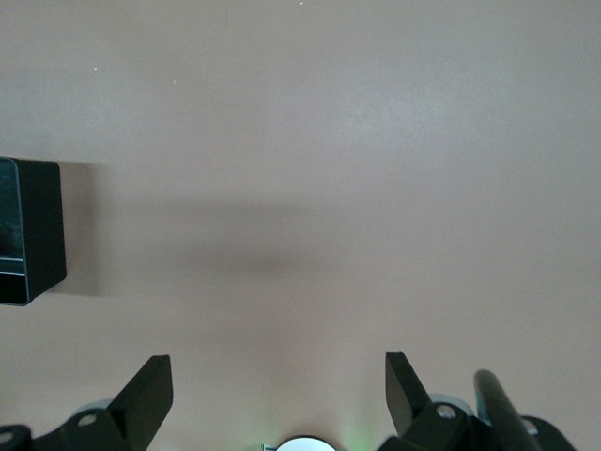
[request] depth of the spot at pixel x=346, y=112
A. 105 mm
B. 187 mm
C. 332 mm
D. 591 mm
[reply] D.
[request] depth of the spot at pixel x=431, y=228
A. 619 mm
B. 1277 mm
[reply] A.
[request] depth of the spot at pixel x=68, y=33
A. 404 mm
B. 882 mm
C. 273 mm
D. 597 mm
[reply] D.
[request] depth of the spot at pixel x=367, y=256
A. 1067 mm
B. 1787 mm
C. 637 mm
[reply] C.
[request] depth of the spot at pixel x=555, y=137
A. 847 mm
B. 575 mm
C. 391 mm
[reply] B.
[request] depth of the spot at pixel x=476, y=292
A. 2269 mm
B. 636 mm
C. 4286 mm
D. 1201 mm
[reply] B.
